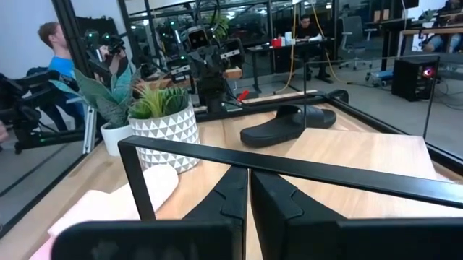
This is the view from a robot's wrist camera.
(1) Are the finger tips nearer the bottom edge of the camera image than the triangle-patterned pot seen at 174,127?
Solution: Yes.
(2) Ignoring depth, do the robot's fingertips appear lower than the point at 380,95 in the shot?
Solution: Yes.
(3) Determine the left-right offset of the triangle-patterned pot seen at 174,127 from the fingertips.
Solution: That's 4.6 inches left.
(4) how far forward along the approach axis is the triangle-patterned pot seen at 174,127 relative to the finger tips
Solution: 12.9 inches ahead.
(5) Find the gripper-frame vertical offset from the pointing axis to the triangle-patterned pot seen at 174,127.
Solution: You'd move 4.0 inches down.
